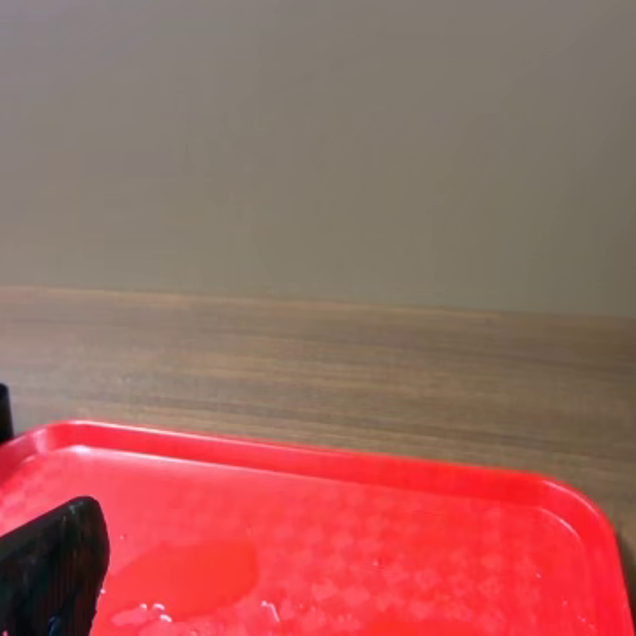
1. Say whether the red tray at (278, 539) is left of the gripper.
yes
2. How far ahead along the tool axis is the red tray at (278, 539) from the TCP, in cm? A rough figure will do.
Roughly 18 cm.
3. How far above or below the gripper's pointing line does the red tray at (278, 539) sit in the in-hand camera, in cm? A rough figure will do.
Estimate: 19 cm down.
